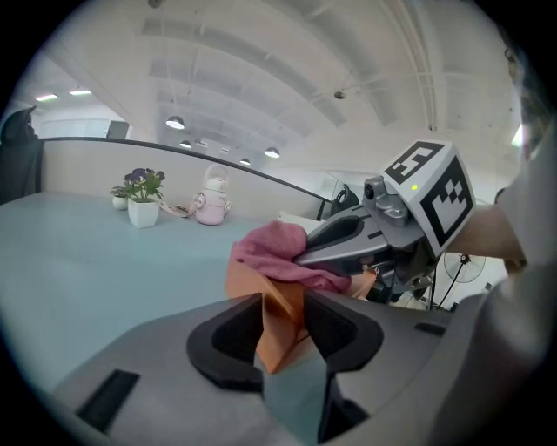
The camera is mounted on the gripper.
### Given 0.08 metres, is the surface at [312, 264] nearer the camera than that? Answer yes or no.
No.

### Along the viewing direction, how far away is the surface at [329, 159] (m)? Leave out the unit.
3.56

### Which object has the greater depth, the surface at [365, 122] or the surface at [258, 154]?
surface at [258, 154]

